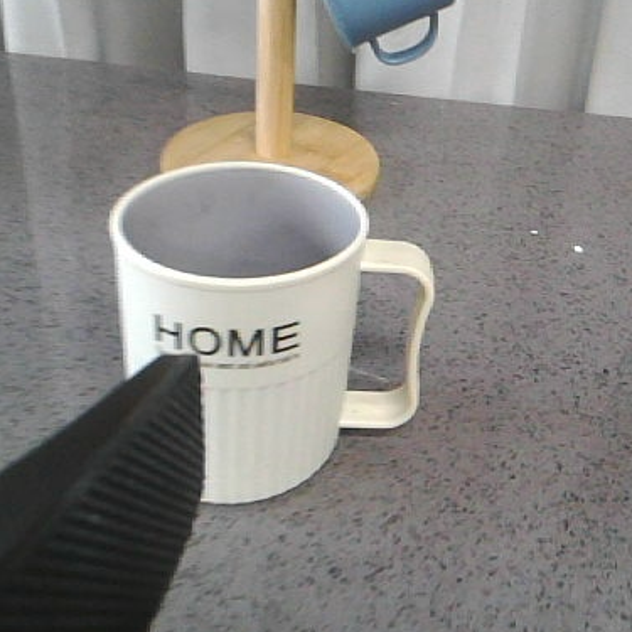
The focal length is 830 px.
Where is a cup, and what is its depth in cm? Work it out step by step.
Pixel: (240, 255)
Endpoints: (261, 164), (297, 484)
Apparent size = sqrt((297 - 261)**2 + (484 - 164)**2) = 322 px
True size ~ 11.8 cm
Distance = focal length * true size / apparent size = 830 * 11.8 / 322 = 30.4 cm
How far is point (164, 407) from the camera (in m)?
0.10
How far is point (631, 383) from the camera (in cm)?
37.6
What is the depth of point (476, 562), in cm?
28.5
